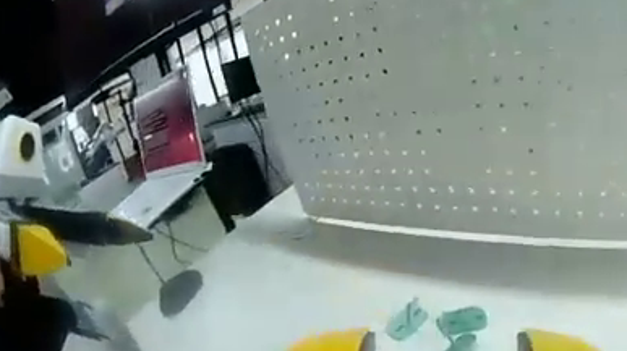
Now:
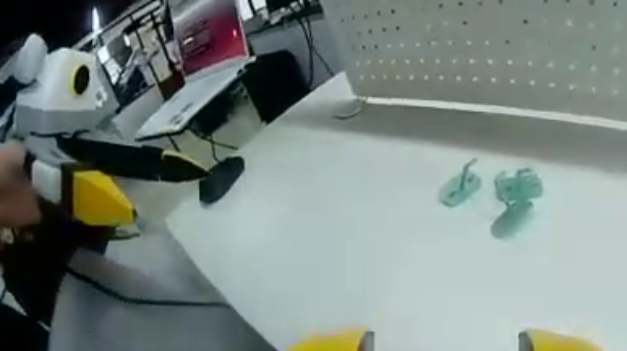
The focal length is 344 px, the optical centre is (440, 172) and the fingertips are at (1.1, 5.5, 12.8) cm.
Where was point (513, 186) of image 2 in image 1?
[456, 320]
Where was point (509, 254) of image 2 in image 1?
out of view
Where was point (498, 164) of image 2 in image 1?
[443, 297]
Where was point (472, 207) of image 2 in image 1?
[418, 342]
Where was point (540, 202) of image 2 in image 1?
[484, 335]
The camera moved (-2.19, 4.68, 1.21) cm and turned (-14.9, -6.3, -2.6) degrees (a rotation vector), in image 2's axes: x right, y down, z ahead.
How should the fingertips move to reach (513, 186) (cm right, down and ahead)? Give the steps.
Match in image 1: (456, 320)
Lens distortion: too large to triangulate
Depth by eye ≈ 33.1 cm
Right of the camera = (x - centre x) * depth / focal length = (513 - 440) * 33.1 / 344 = 7.0 cm
Down from the camera = (y - centre y) * depth / focal length = (186 - 172) * 33.1 / 344 = 1.3 cm
Offset = (right, down, depth) - fingertips = (7.0, 1.3, 33.1) - (1.1, 5.5, 12.8) = (5.9, -4.2, 20.3) cm
Between the fingers? no
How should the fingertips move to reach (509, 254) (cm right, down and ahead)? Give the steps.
Match in image 1: out of view, so can't triangulate
Depth by eye ≈ 27.5 cm
Right of the camera ≈ 5.7 cm
Down from the camera ≈ 6.8 cm
Offset = (right, down, depth) - fingertips = (5.7, 6.8, 27.5) - (1.1, 5.5, 12.8) = (4.6, 1.3, 14.7) cm
Between the fingers? no
